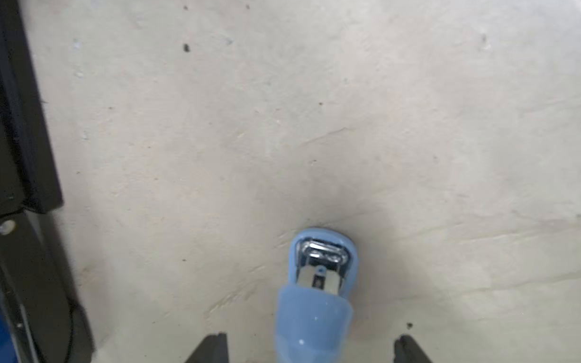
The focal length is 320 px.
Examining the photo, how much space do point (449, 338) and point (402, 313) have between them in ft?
0.08

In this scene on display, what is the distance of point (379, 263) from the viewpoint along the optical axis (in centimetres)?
13.0

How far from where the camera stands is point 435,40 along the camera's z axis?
0.09 meters

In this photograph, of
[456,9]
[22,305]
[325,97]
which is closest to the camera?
[456,9]

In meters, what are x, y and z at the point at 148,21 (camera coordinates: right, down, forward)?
(-0.046, -0.050, 0.106)

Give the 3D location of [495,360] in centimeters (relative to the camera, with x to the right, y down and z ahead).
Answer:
(9.2, 7.4, 14.0)

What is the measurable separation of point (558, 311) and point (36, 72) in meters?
0.22

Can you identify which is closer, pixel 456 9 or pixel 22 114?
pixel 456 9

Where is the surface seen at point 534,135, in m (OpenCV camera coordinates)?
(0.073, -0.013, 0.091)

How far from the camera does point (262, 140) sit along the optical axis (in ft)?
0.38

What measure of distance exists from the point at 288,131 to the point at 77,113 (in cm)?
8.9

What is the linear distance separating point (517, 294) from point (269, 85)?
0.12m

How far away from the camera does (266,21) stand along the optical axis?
0.314ft

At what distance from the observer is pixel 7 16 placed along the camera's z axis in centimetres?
11.6

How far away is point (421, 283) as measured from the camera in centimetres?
13.0

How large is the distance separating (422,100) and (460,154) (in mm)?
21

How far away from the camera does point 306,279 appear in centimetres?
12.1

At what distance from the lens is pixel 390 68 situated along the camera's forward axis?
0.304 feet

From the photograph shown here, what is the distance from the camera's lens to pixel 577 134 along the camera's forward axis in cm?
8.7

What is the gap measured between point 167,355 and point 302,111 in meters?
0.18

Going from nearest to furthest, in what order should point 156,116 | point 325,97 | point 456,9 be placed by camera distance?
1. point 456,9
2. point 325,97
3. point 156,116

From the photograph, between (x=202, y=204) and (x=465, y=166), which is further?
(x=202, y=204)

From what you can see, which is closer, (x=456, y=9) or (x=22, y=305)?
(x=456, y=9)
